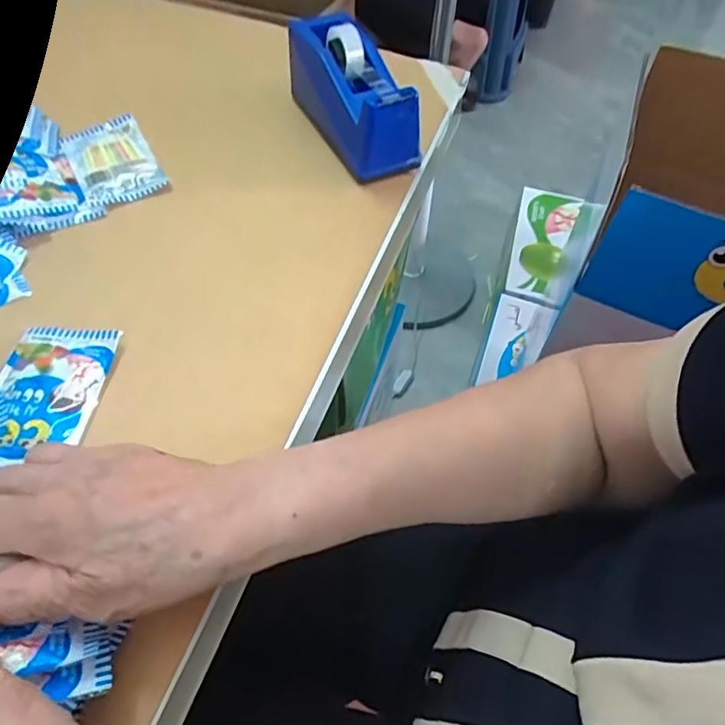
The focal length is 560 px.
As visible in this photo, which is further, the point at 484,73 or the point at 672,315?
the point at 484,73

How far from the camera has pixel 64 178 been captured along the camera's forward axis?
0.448m

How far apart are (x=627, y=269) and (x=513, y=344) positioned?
477 millimetres

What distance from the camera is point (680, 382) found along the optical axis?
26.0cm

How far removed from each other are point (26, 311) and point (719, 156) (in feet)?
2.002

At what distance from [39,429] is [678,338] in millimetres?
356

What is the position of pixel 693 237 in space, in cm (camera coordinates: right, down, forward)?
(23.1, -8.7, 39.0)

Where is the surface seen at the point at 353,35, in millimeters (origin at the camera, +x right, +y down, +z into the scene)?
(-7, -267, 456)

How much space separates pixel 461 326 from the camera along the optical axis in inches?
46.65

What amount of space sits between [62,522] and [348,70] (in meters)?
0.401

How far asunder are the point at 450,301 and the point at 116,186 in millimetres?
860

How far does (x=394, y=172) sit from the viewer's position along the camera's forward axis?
1.524ft

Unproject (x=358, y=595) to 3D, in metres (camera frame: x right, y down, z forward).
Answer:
(-0.004, 0.198, 0.474)

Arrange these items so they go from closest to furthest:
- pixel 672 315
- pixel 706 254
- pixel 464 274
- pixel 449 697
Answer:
pixel 449 697 < pixel 706 254 < pixel 672 315 < pixel 464 274

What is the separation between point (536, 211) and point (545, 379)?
2.850ft

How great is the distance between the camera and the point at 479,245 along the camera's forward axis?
1274 mm

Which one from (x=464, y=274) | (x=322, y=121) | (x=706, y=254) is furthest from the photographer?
(x=464, y=274)

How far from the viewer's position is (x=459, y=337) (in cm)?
116.1

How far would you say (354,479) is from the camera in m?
0.260

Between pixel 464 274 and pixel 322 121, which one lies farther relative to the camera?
pixel 464 274

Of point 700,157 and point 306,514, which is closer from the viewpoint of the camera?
point 306,514

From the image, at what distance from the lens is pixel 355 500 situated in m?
0.260

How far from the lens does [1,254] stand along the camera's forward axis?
0.395m
